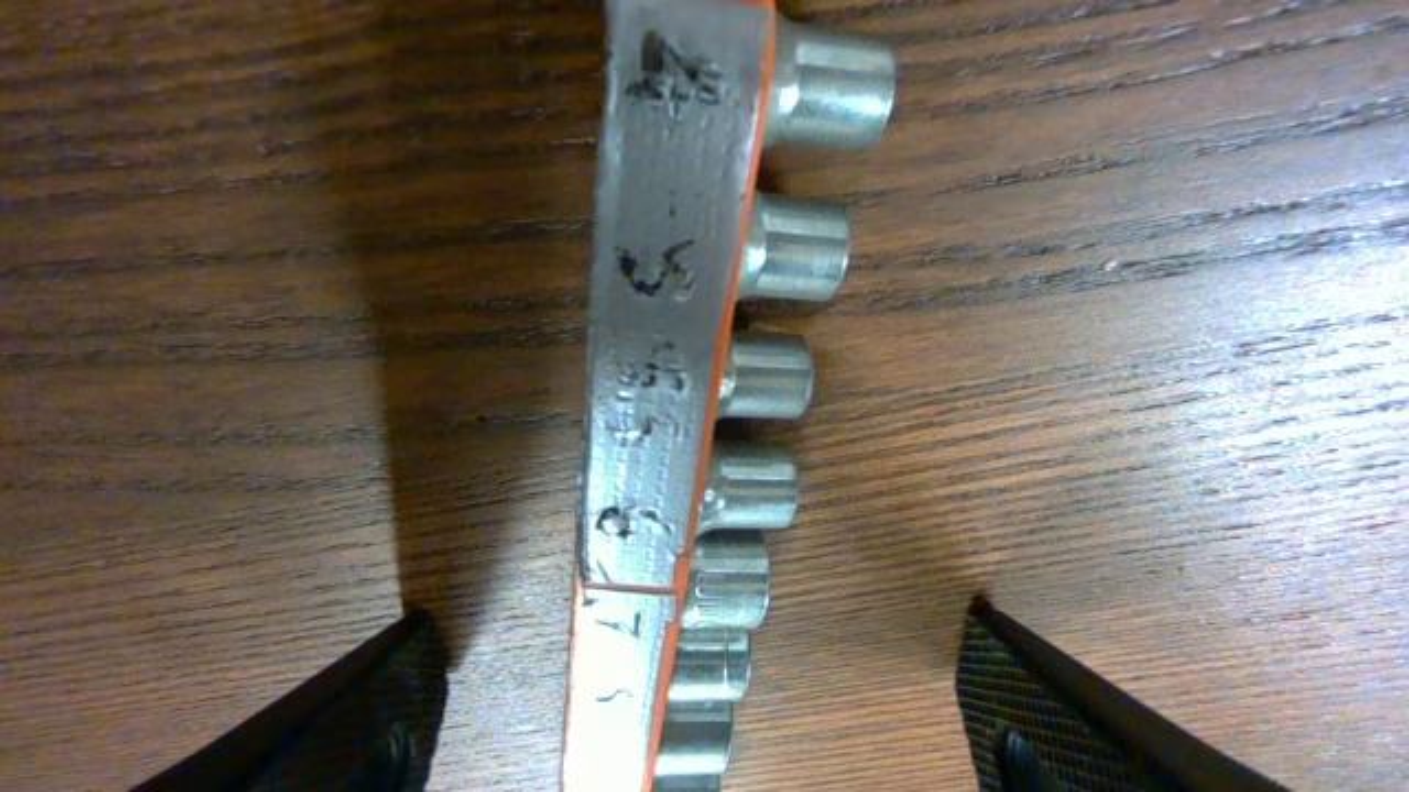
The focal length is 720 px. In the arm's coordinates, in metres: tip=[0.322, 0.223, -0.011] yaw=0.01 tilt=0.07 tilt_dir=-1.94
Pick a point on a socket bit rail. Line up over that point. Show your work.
Socket bit rail: pixel (732, 80)
Going straight down, the gripper lands at: (700, 650)
Offset right in the image ≈ 0.003 m
Offset up in the image ≈ 0.071 m
Image right, in the arm's axes = (cos(yaw), sin(yaw)) = (cos(0.01), sin(0.01)) = (1.000, 0.010)
Image up, in the arm's axes = (-sin(yaw), cos(yaw)) = (-0.010, 1.000)
Move = offset right × image right + offset up × image up = 0.003 × (1.000, 0.010) + 0.071 × (-0.010, 1.000) = (0.002, 0.071) m
Target = tip + move = (0.322, 0.223) + (0.002, 0.071) = (0.324, 0.294) m
Distance to move = √(0.002² + 0.071²) = 0.071 m
Lined up before moving (within 0.02 m)? 0.071 ≥ 0.02, so no
